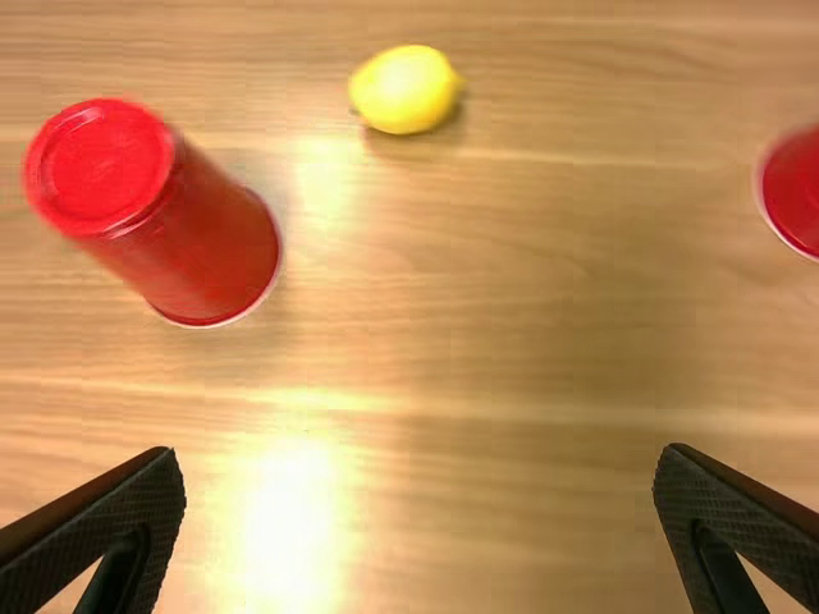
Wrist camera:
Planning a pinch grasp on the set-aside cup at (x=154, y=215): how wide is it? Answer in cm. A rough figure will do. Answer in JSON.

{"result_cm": 7}

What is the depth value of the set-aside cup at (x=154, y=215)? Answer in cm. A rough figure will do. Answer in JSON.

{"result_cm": 21}

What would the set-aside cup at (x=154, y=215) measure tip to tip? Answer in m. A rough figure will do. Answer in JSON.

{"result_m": 0.13}

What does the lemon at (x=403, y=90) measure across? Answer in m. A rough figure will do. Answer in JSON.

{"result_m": 0.06}

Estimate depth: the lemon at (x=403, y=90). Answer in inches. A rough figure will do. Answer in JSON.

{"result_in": 12}

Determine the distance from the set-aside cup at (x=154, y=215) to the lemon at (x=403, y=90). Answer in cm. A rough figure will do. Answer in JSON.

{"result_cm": 16}

